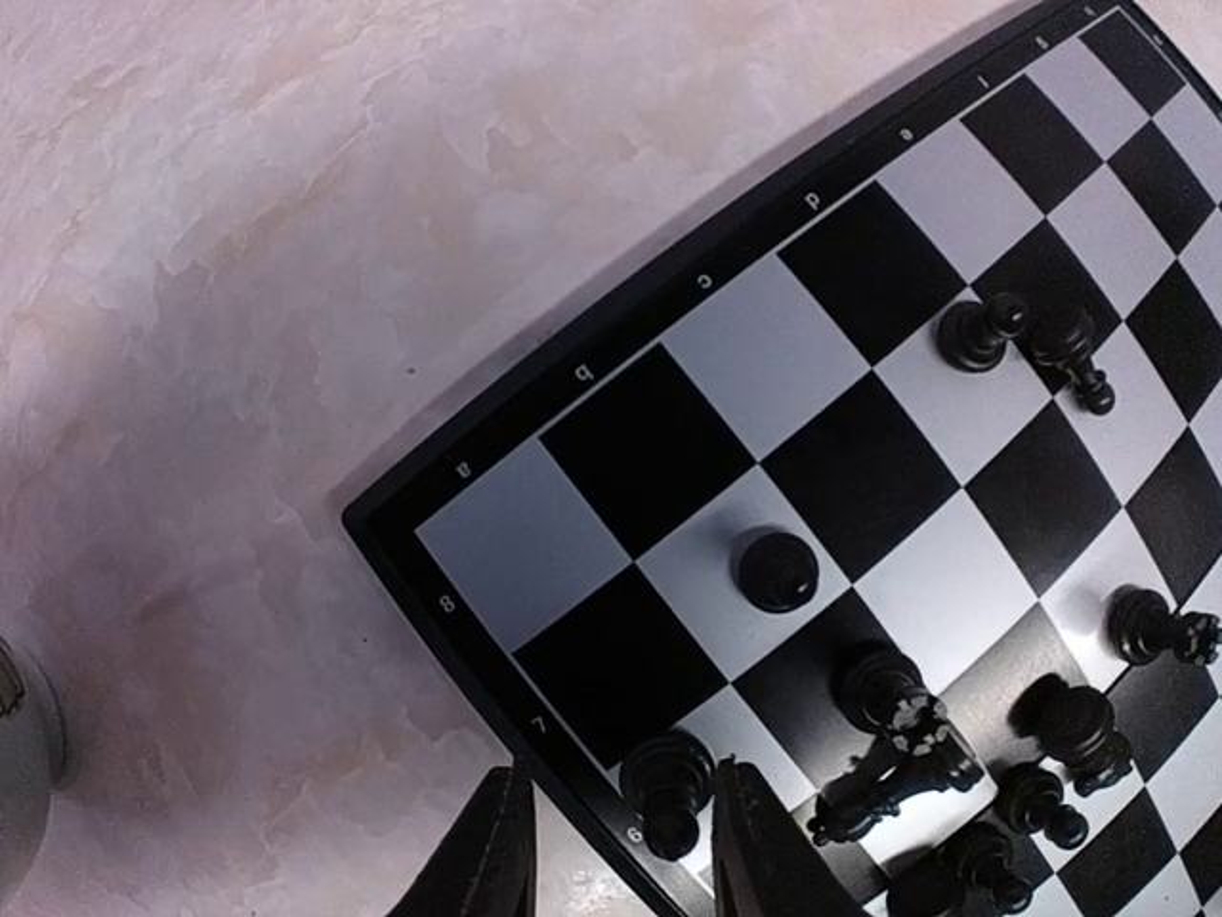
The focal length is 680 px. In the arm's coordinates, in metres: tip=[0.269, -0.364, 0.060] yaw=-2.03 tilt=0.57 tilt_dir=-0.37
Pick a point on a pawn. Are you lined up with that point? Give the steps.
Pawn: at (974, 329)
Going straight down, the gripper lands at: (630, 728)
Error right in the picture ≈ 0.073 m
Error up in the picture ≈ 0.078 m
Picture right, in the arm's axes = (cos(yaw), sin(yaw)) = (cos(-2.03), sin(-2.03)) = (-0.443, -0.896)
Picture up, in the arm's axes = (-sin(yaw), cos(yaw)) = (0.896, -0.443)
Move = error right × picture right + error up × picture up = 0.073 × (-0.443, -0.896) + 0.078 × (0.896, -0.443) = (0.038, -0.100) m
New position = tip + move = (0.269, -0.364) + (0.038, -0.100) = (0.307, -0.464) m
Length of the move = √(0.038² + (-0.100)²) = 0.107 m
Lined up (within 0.02 m)? 0.107 ≥ 0.02, so no
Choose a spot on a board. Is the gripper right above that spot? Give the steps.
Board: at (757, 386)
Going straight down, the gripper lands at: (630, 728)
Error right in the picture ≈ 0.027 m
Error up in the picture ≈ 0.069 m
Picture right, in the arm's axes = (cos(yaw), sin(yaw)) = (cos(-2.03), sin(-2.03)) = (-0.443, -0.896)
Picture up, in the arm's axes = (-sin(yaw), cos(yaw)) = (0.896, -0.443)
Move = error right × picture right + error up × picture up = 0.027 × (-0.443, -0.896) + 0.069 × (0.896, -0.443) = (0.050, -0.055) m
New position = tip + move = (0.269, -0.364) + (0.050, -0.055) = (0.319, -0.419) m
Length of the move = √(0.050² + (-0.055)²) = 0.074 m
Lined up (within 0.02 m)? 0.074 ≥ 0.02, so no
